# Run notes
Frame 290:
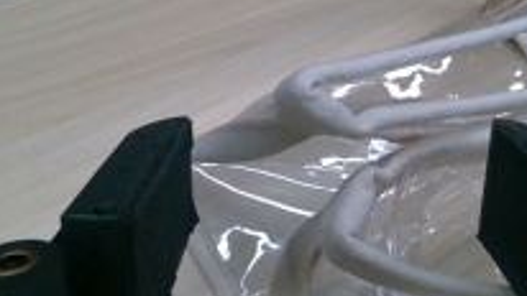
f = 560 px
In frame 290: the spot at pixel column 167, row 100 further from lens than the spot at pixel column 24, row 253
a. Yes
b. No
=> a
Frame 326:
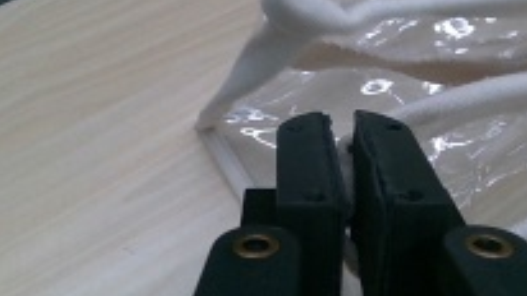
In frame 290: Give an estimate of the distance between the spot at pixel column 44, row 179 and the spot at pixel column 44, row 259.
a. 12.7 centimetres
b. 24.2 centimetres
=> b
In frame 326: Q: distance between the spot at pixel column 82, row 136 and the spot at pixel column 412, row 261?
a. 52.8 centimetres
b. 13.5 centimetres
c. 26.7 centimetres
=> c
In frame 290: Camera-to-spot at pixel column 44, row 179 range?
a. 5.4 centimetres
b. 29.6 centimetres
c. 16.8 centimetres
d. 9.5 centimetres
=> b
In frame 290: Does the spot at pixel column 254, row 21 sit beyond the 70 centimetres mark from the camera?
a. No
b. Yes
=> a
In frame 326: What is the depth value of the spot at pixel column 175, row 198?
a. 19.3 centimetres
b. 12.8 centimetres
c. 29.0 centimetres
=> c
